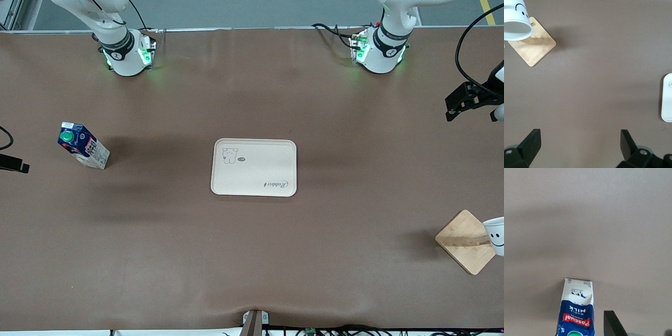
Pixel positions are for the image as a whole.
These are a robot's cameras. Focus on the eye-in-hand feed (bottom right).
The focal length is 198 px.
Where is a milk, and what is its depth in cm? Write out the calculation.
Location: (575, 326)
Edges: (558, 319), (593, 322)
Apparent size = √((593 − 558)² + (322 − 319)²) = 35 px
Real size ≈ 6.9 cm
Distance = focal length × real size / apparent size = 198 × 6.9 / 35 = 39.0 cm
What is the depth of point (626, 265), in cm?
52.3
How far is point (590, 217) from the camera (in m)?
0.499
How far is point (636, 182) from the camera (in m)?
0.469
